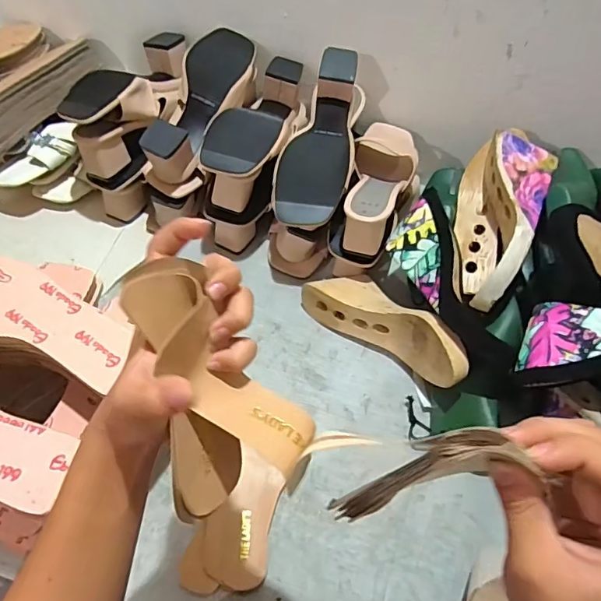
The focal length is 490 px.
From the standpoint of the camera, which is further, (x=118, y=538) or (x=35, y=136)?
(x=35, y=136)

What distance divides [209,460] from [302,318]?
36.7cm

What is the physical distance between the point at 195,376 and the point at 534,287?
0.466 m

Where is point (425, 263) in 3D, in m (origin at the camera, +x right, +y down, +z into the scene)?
(0.150, -0.044, 0.591)

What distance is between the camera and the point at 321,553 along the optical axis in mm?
511

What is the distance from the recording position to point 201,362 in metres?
0.296

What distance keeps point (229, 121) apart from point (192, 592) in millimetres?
536

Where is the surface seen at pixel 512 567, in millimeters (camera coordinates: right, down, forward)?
(93, 117, 216)

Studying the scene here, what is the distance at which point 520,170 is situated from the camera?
0.595 m

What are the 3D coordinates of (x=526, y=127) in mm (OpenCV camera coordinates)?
(311, -238, 679)

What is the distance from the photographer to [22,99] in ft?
2.361

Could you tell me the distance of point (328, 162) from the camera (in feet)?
2.041

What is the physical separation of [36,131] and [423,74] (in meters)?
0.561

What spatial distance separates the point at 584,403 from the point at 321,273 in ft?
1.186

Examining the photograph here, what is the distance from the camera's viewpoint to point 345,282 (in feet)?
2.150

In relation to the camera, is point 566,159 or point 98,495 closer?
point 98,495

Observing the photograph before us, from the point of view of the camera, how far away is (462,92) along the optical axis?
0.672 m

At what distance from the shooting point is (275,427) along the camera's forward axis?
292mm

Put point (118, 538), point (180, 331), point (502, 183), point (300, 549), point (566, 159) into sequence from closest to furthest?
point (180, 331) → point (118, 538) → point (300, 549) → point (502, 183) → point (566, 159)

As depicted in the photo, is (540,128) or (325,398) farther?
(540,128)

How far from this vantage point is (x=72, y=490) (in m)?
0.280

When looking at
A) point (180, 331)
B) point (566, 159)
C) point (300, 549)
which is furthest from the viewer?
point (566, 159)

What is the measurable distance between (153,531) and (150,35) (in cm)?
65.8
